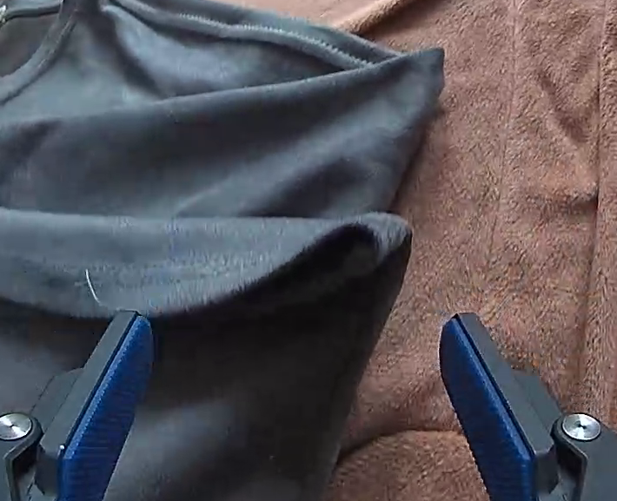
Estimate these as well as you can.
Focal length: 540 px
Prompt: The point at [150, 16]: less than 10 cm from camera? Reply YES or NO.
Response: NO

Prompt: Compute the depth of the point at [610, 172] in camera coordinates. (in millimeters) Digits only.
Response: 173

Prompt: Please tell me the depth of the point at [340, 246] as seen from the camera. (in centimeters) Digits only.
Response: 15.3

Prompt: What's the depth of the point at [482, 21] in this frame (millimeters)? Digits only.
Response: 212

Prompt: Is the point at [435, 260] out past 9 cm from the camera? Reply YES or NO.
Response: YES

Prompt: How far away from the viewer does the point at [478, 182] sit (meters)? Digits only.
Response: 0.187

